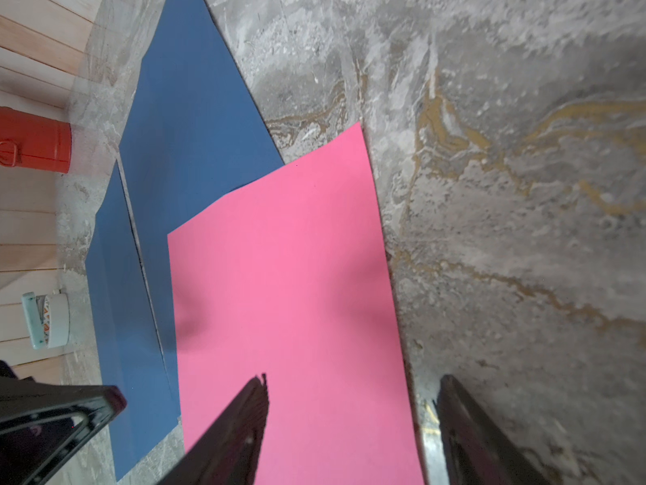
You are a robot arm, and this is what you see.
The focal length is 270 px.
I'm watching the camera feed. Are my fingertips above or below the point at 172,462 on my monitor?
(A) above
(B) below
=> (A) above
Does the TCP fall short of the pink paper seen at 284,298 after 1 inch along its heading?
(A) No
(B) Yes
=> (B) Yes
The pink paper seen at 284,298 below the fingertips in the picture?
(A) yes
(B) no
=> (B) no
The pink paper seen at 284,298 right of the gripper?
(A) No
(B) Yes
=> (A) No
